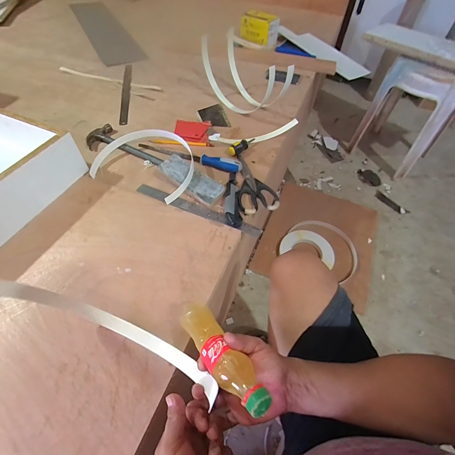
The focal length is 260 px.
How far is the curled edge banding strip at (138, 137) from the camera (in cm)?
68.5
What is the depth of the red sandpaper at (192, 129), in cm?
79.7
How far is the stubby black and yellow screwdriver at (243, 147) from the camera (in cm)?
74.3
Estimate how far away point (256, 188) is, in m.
0.665
